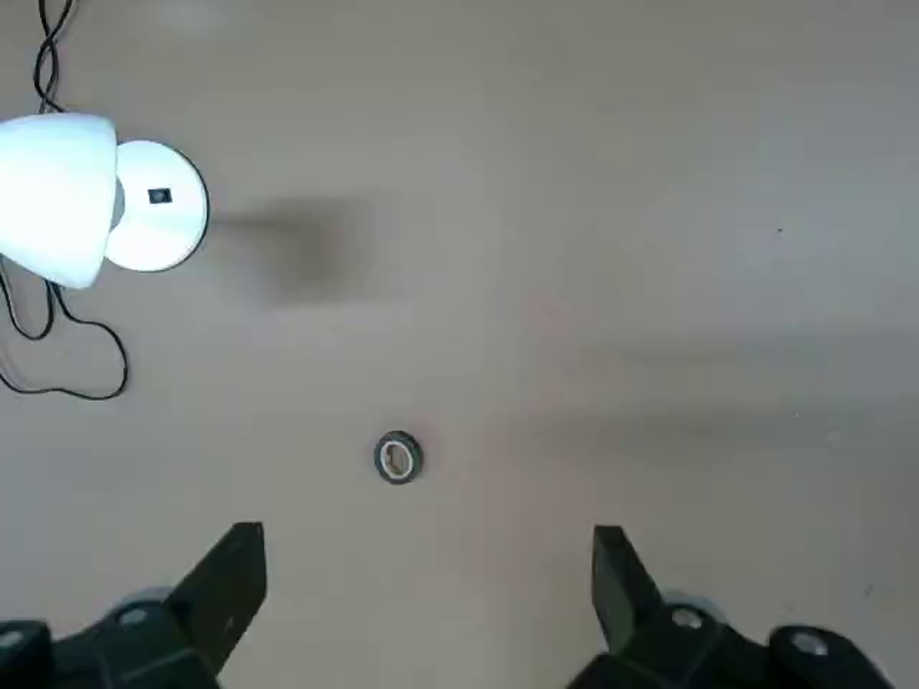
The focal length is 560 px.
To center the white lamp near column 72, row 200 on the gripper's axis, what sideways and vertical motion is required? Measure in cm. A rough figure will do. Left 22 centimeters / up 12 centimeters.
